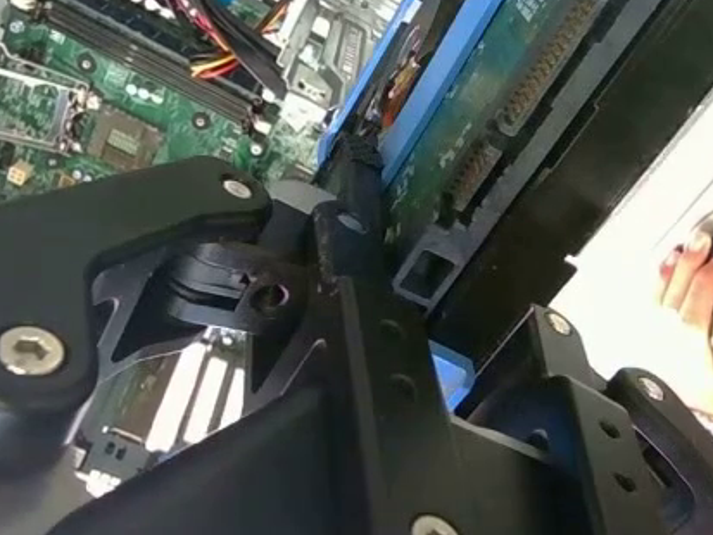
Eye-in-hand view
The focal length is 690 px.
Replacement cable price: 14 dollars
The spot at [57, 163] nearer to the lens than the spot at [589, 0]?
Nope
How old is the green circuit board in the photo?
Can't tell from the photo
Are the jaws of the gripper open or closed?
Closed
What's the as-the-crow-flies distance from the spot at [546, 61] to the spot at [209, 311] in cm? No need to be exact. Tell me briefly.
Around 7 cm.
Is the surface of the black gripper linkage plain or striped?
Plain
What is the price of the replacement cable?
14 dollars
Who's closer to the camera, the spot at [546, 61] or the spot at [113, 249]? Tell me briefly.
Looks like the spot at [113, 249].
